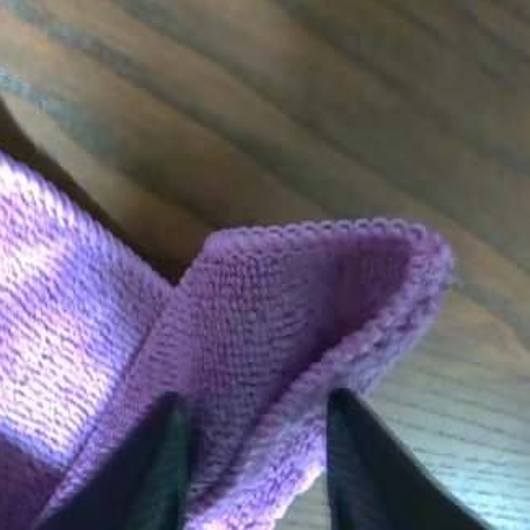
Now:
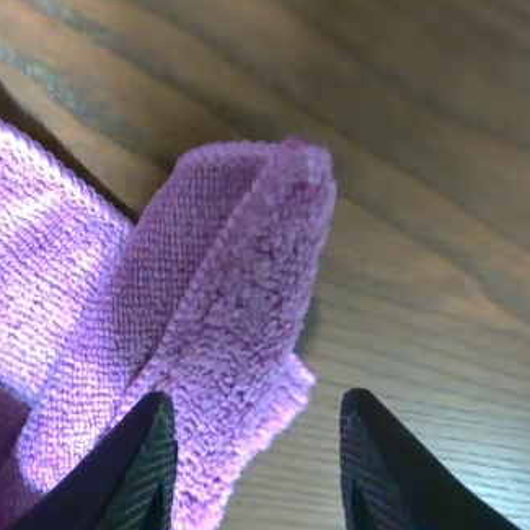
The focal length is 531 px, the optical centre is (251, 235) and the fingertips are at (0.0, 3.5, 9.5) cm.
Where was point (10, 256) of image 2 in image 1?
[18, 307]
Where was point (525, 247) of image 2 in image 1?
out of view
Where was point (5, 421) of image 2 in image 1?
[7, 483]
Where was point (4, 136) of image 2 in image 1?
[14, 177]
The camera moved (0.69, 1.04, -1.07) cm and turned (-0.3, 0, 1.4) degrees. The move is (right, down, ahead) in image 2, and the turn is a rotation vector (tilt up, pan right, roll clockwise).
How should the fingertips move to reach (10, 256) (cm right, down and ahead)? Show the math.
Same point in image 1: (18, 307)
Lens distortion: small
With the camera's turn undone = (18, 307) rotated by (0.3, 0, -1.4) degrees = (20, 310)
Parallax in y = 310 - 256 = 54 px
Pixels from centre = 310 - 235 = 75 px
Depth = (focal length × move down - pixels from centre × move ahead) / parallax = (531 × 1.04 - 75 × (-1.07)) / 54 = (552.24 - (-80.25)) / 54 = 632.49 / 54 = 11.7 cm
Right of the camera = (x - centre x) × depth / focal length = (10 - 251) × 11.7 / 531 = -5.3 cm
Down from the camera = (y - centre y) × depth / focal length = (256 - 235) × 11.7 / 531 = 0.5 cm
From the fingertips = (right, down, depth) - fingertips = (-5.3, 0.5, 11.7) - (0.0, 3.5, 9.5) = (-5.3, -3.0, 2.2) cm
Between the fingers? no
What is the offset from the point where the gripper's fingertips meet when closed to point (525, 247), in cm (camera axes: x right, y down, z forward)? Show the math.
Same point in image 1: out of view, so can't triangulate
Depth by eye ≈ 16.8 cm
Right of the camera = (x - centre x) × depth / focal length = (525 - 251) × 16.8 / 531 = 8.7 cm
Down from the camera = (y - centre y) × depth / focal length = (247 - 235) × 16.8 / 531 = 0.4 cm
From the fingertips = (right, down, depth) - fingertips = (8.7, 0.4, 16.8) - (0.0, 3.5, 9.5) = (8.7, -3.1, 7.3) cm
Between the fingers? no
